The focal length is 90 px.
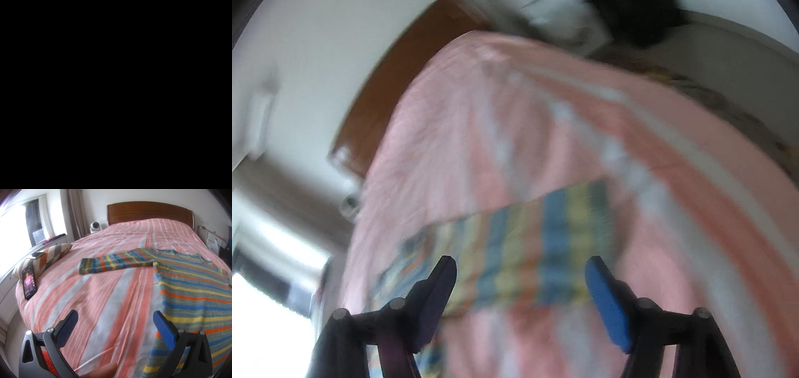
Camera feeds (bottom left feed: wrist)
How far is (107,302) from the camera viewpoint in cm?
16.7

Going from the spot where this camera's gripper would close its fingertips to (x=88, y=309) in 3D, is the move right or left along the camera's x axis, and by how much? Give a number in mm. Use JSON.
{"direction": "left", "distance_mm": 49}

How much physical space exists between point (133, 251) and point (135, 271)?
0.150 meters

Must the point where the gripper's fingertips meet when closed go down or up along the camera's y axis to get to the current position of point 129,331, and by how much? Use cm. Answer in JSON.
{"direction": "down", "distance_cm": 3.5}

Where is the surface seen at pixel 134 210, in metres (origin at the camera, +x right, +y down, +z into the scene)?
(0.371, -1.421, 1.249)

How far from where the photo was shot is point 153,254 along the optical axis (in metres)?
0.314

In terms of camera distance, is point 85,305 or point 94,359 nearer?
point 94,359

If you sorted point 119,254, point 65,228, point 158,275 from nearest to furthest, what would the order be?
point 158,275 < point 119,254 < point 65,228

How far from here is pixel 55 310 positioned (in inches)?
6.25

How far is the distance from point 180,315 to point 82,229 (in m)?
2.376

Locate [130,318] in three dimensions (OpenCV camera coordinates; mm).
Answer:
(25, 54, 136)

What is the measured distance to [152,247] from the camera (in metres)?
0.381

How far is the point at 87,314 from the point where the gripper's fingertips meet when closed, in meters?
0.056

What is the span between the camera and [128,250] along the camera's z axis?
357 millimetres

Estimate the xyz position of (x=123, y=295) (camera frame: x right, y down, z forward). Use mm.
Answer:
(17, 19, 176)

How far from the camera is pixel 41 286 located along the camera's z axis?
9.08 inches

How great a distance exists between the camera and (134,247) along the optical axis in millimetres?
389

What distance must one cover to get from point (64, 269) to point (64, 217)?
6.776ft

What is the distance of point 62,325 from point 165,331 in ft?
0.327

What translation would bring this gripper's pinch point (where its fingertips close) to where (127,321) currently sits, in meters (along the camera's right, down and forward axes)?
(0.020, 0.023, 0.002)

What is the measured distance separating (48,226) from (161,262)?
2.673m

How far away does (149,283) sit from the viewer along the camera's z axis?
0.630ft

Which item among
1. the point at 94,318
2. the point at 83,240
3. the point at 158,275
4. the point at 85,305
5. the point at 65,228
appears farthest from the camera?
the point at 65,228

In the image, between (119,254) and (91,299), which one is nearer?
(91,299)

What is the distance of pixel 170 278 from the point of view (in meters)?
0.191

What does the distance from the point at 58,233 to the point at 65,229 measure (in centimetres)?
31.8
